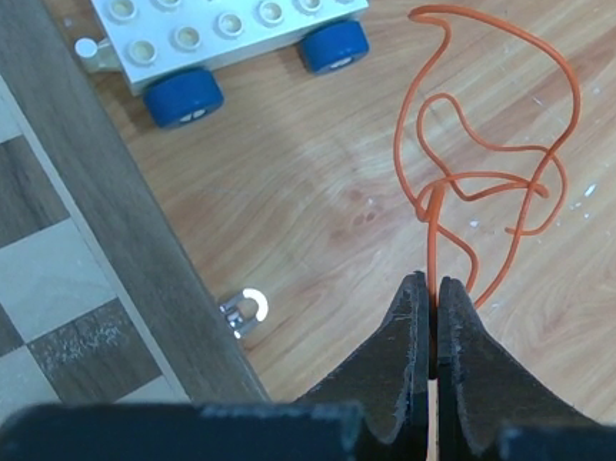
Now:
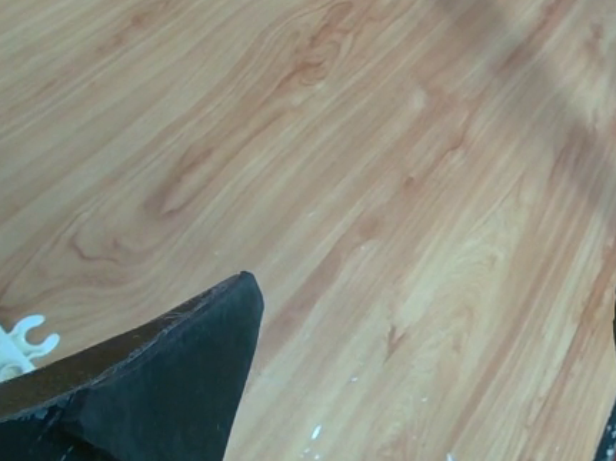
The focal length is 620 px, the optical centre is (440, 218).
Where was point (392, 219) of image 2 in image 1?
out of view
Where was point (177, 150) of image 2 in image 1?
out of view
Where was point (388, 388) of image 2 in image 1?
out of view
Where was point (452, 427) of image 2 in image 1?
out of view
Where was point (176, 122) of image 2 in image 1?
out of view
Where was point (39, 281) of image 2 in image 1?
out of view
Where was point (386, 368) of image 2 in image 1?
out of view
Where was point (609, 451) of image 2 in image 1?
out of view
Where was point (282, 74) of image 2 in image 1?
out of view
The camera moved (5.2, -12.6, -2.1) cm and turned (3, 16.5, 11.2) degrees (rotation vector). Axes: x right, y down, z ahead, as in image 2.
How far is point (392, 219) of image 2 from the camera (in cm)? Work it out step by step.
Match in image 1: out of view, so can't triangulate
Estimated depth ≈ 42.0 cm
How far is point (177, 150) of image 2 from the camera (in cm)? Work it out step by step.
Match in image 1: out of view, so can't triangulate
Estimated depth ≈ 33.9 cm
